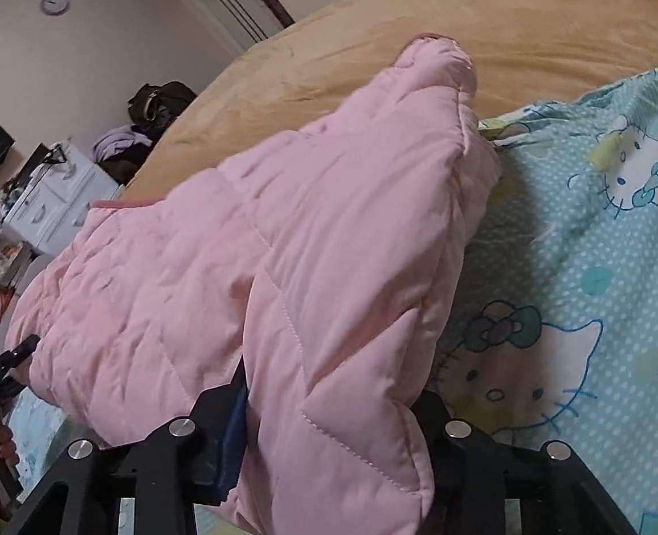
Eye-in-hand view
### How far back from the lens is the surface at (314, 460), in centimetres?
8.1 cm

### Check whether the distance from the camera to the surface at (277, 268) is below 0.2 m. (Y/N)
Y

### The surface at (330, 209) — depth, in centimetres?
11.6 cm

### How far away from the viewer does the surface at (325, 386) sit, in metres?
0.085 m

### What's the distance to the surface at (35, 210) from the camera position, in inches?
46.9 in

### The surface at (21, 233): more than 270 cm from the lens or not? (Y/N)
N

